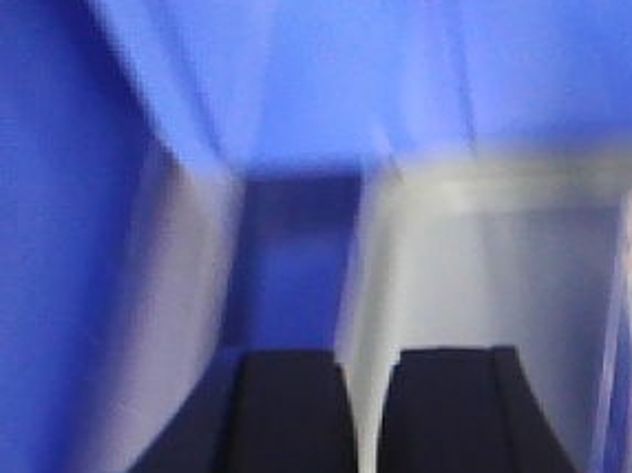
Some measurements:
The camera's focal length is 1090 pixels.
How far away does the spot at (509,332) sit from the point where this was shot? Use cm. Reply in plain English.
Relative to the camera, the spot at (509,332) sits at a depth of 37.5 cm.
I'm wondering how far the spot at (588,343) is from the spot at (509,332). Use cm. Reply in plain English.
The actual distance between the spot at (509,332) and the spot at (588,343) is close to 2.7 cm.
camera to the spot at (102,363) distance pls
Use cm. Reply in plain English.
From the lens, the spot at (102,363) is about 40.3 cm away.
Depth check: is the spot at (283,407) in front of the spot at (107,290) from the camera's point of view?
yes
how far away is the spot at (107,290) from the spot at (116,246)
Use cm. Reply in plain English.
Going straight from the spot at (116,246) to the spot at (107,290) covers 1.8 cm.
